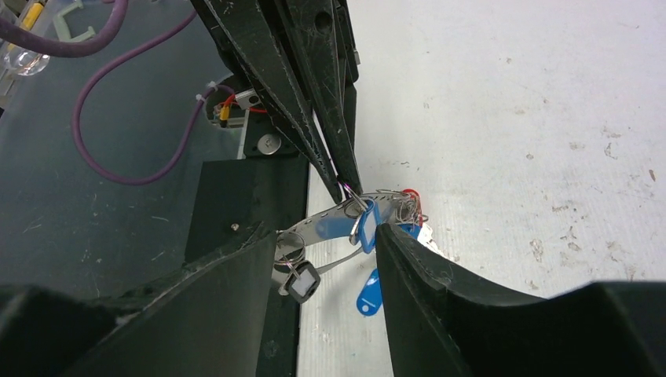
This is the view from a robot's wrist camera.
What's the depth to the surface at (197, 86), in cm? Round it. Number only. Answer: 49
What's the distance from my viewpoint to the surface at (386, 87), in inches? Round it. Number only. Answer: 17
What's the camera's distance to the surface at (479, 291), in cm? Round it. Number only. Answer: 7
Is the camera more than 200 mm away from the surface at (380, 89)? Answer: yep
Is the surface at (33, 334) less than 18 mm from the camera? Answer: nope
